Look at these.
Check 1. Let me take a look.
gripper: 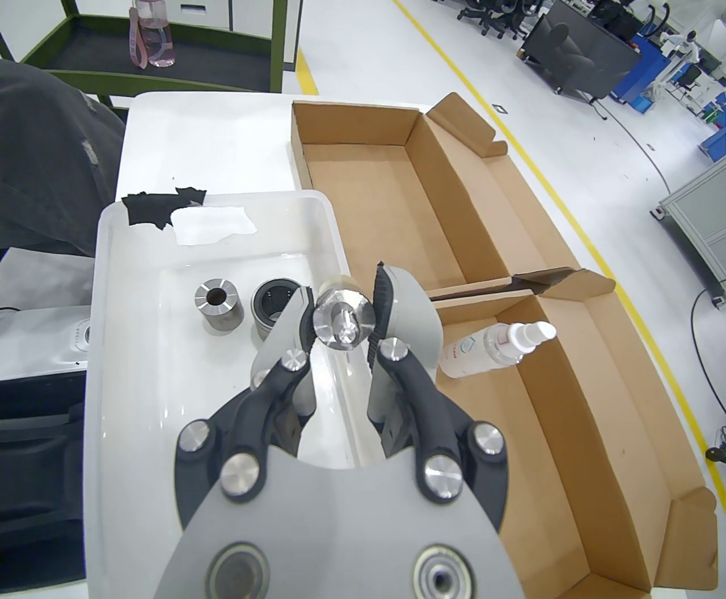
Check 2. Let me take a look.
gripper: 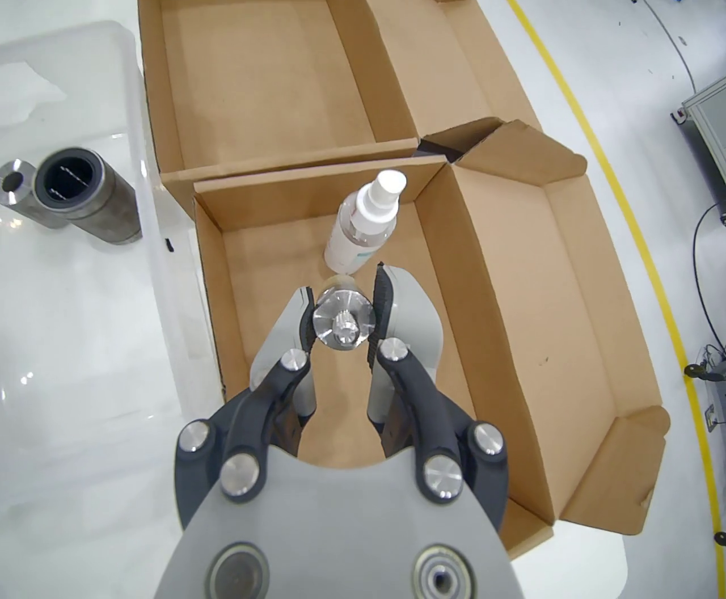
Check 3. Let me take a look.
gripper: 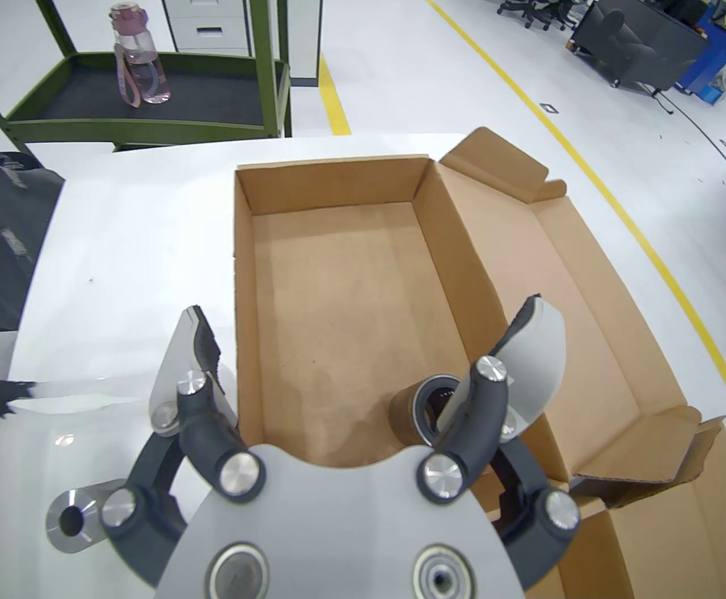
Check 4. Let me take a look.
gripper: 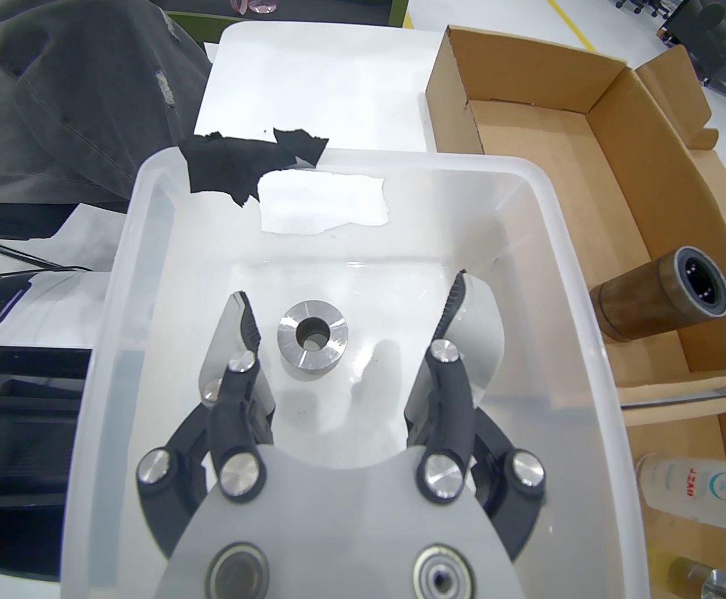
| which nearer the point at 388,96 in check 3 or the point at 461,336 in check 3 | point at 461,336 in check 3 |
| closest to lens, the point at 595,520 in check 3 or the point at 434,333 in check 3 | point at 595,520 in check 3 |
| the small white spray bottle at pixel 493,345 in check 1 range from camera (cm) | 24.1 |
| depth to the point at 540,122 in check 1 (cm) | 216.4 |
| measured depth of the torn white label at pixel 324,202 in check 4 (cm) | 15.5 |
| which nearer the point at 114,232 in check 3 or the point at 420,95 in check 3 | point at 114,232 in check 3 |
